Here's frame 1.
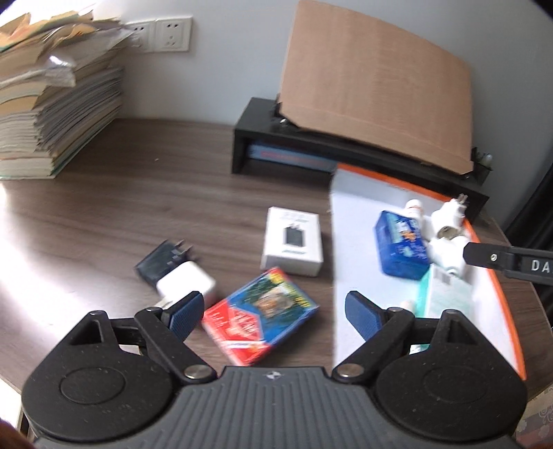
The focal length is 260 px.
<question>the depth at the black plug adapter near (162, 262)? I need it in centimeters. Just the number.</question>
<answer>22.7</answer>
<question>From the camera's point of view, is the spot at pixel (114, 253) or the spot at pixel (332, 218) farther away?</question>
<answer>spot at pixel (332, 218)</answer>
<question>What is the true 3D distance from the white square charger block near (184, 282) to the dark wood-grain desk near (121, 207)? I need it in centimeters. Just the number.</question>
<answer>17.4</answer>
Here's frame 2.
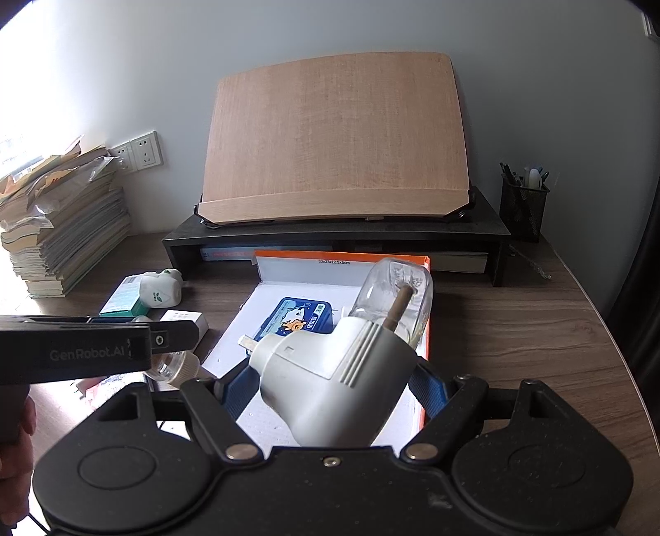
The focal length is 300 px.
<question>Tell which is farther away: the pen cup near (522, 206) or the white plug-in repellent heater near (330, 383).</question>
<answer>pen cup</answer>
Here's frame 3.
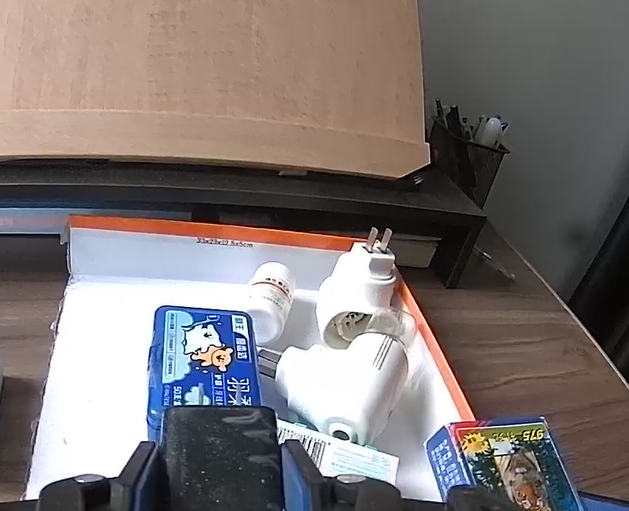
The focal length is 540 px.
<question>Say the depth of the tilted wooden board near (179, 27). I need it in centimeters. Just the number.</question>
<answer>37.9</answer>
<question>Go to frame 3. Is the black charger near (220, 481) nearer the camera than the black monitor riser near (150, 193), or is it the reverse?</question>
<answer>black charger</answer>
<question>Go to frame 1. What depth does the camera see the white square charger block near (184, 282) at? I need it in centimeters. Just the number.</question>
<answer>21.0</answer>
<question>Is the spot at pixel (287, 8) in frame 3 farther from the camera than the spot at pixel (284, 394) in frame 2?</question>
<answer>yes</answer>
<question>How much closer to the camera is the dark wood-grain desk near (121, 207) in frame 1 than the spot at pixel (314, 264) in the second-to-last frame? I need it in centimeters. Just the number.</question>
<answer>9.3</answer>
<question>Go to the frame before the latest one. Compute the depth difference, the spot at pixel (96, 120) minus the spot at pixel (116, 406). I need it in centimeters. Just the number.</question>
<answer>45.8</answer>
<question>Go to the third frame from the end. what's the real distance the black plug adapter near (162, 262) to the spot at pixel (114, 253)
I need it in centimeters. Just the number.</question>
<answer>7.4</answer>
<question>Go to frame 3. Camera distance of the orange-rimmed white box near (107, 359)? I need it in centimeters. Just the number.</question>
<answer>29.9</answer>
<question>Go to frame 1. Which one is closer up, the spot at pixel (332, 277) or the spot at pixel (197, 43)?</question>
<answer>spot at pixel (332, 277)</answer>
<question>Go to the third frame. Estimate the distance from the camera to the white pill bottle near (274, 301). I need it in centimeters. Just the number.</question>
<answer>33.8</answer>
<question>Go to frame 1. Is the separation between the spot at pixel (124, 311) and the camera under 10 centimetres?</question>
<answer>no</answer>
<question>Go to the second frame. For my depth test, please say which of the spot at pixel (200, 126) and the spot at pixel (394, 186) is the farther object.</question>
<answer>spot at pixel (200, 126)</answer>
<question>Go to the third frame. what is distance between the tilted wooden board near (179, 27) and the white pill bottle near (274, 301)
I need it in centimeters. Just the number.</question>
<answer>22.2</answer>
